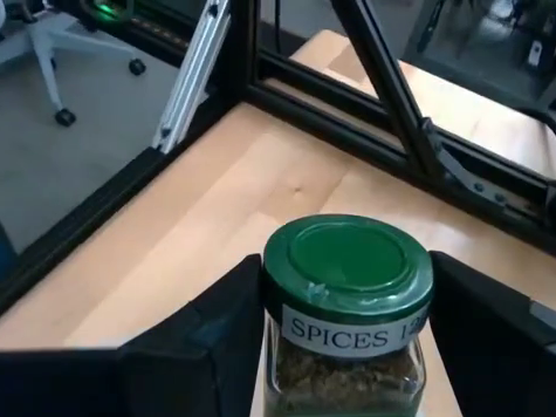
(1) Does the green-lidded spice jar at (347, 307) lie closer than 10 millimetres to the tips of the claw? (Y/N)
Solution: N
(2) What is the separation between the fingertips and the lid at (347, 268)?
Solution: 19 millimetres
